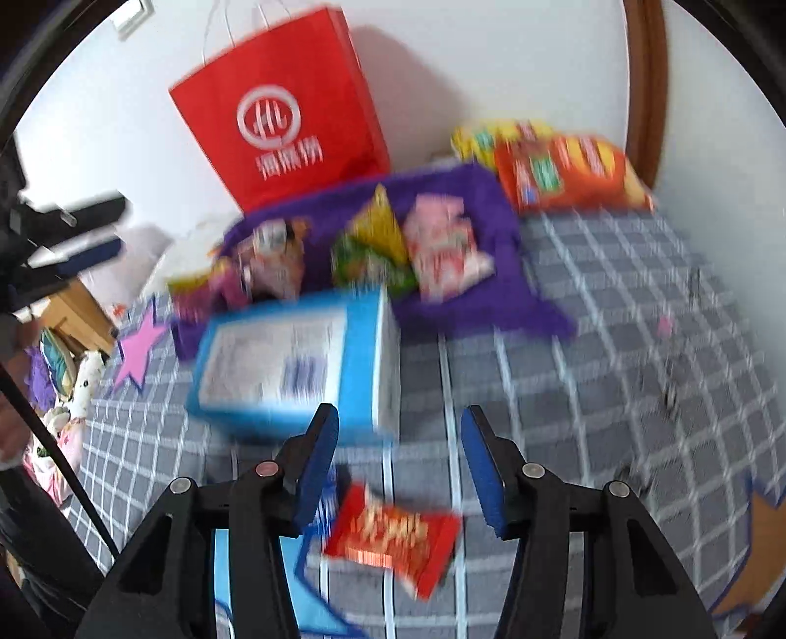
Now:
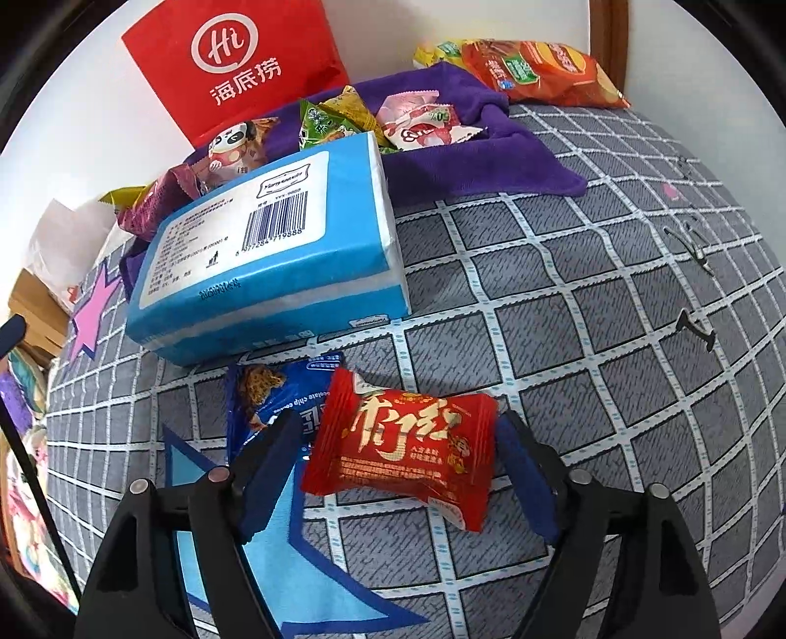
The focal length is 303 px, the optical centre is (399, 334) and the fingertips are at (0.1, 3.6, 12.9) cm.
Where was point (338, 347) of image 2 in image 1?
[344, 462]
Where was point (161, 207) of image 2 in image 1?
[212, 307]
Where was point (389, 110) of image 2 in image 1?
[415, 223]
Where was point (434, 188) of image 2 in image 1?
[438, 325]
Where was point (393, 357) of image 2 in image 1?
[381, 478]
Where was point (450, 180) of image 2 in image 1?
[452, 323]
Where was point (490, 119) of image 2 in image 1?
[499, 255]
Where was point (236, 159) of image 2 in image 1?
[276, 265]
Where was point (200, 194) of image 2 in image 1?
[245, 300]
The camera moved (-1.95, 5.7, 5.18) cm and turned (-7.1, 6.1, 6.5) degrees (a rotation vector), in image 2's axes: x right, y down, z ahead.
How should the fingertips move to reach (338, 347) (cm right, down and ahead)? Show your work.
Same point in image 1: (344, 462)
Lens distortion: too large to triangulate
Estimated depth ≈ 14.2 cm
Right of the camera = (x - centre x) · depth / focal length = (338 - 399) · 14.2 / 303 = -2.9 cm
Down from the camera = (y - centre y) · depth / focal length = (347 - 334) · 14.2 / 303 = 0.6 cm
Offset = (right, down, depth) - fingertips = (-2.9, 0.6, 14.2) - (0.1, 3.6, 12.9) = (-3.0, -3.0, 1.3) cm
Would closing now pinch that exact spot? no
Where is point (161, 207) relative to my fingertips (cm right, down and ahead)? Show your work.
Same point in image 1: (212, 307)
Lens distortion: too large to triangulate
Estimated depth ≈ 14.2 cm
Right of the camera ≈ -15.9 cm
Down from the camera ≈ -8.5 cm
Offset = (right, down, depth) - fingertips = (-15.9, -8.5, 14.2) - (0.1, 3.6, 12.9) = (-16.0, -12.1, 1.3) cm
Would closing now pinch that exact spot? no
